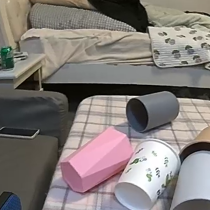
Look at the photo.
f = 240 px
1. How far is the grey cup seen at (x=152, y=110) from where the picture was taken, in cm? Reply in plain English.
The distance from the camera to the grey cup seen at (x=152, y=110) is 46.2 centimeters.
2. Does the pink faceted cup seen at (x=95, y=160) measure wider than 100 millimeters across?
no
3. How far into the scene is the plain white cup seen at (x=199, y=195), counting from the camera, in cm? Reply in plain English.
From the lens, the plain white cup seen at (x=199, y=195) is about 23.1 centimeters away.
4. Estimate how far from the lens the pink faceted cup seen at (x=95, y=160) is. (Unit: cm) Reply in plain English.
The pink faceted cup seen at (x=95, y=160) has a depth from the camera of 31.7 centimeters.
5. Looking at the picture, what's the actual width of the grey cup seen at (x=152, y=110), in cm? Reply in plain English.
For the grey cup seen at (x=152, y=110), the width is 7.1 centimeters.
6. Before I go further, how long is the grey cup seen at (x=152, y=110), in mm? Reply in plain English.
The real-world length of the grey cup seen at (x=152, y=110) comes to approximately 116 millimeters.
